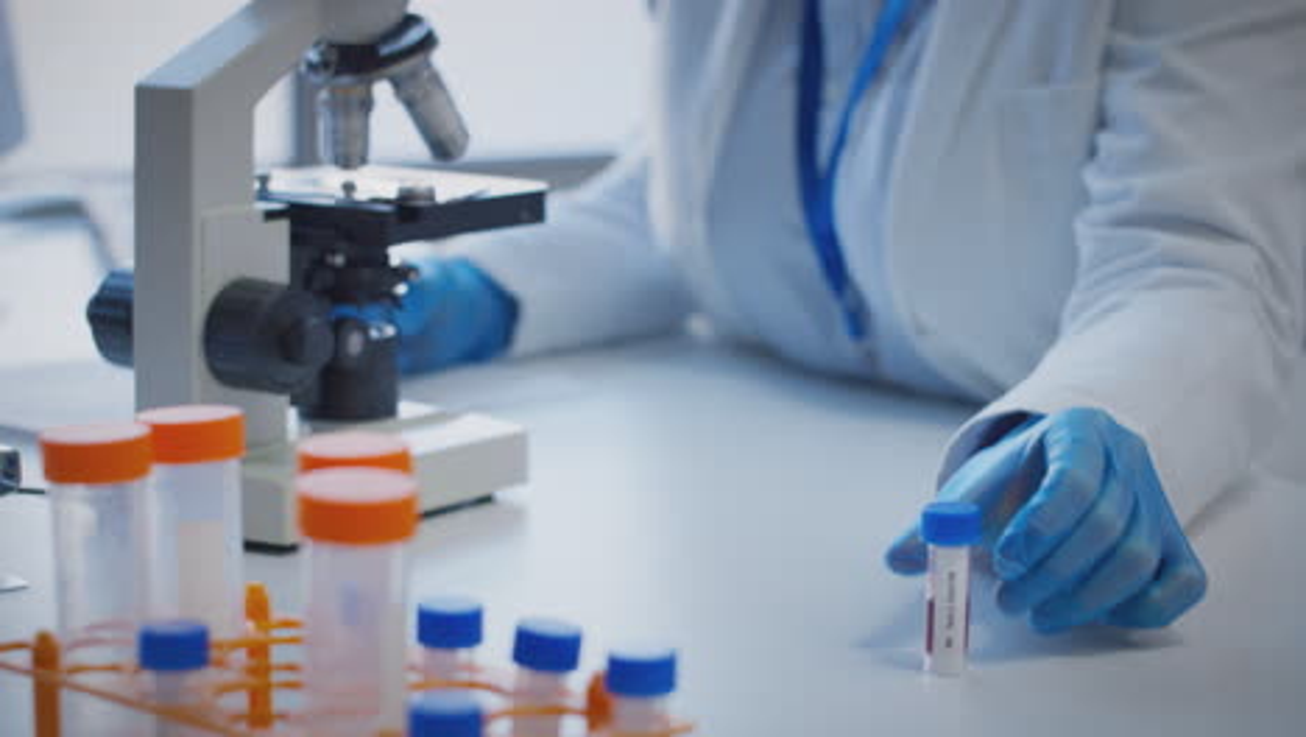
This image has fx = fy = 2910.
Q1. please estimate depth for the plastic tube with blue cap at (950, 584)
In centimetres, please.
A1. 106.0 centimetres.

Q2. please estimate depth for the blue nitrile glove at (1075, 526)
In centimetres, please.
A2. 107.6 centimetres.

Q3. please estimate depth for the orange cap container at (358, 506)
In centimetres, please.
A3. 85.4 centimetres.

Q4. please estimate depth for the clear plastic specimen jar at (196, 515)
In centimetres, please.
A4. 95.5 centimetres.

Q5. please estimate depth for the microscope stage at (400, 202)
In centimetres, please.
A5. 122.9 centimetres.

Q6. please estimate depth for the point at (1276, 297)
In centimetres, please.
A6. 131.9 centimetres.

